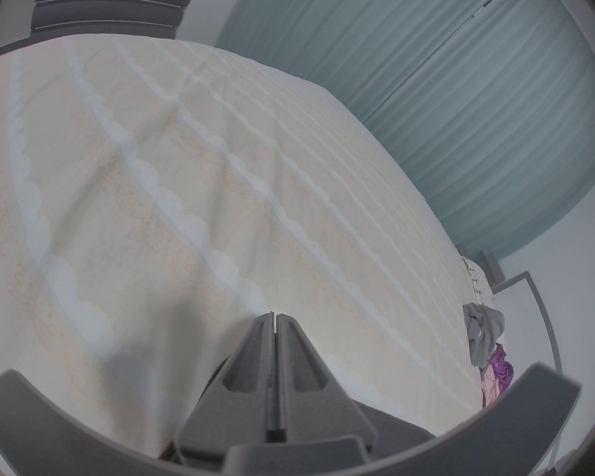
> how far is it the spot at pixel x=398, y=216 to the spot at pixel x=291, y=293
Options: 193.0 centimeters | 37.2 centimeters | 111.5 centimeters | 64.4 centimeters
37.2 centimeters
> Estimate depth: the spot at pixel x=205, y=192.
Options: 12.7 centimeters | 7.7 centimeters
12.7 centimeters
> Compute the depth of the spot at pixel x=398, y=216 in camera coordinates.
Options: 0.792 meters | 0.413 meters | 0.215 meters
0.413 meters
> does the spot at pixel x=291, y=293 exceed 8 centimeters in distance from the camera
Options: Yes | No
Yes
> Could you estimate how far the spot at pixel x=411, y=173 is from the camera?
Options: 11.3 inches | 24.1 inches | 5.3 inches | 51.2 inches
51.2 inches
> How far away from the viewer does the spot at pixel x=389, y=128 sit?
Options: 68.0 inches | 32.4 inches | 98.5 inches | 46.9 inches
46.9 inches
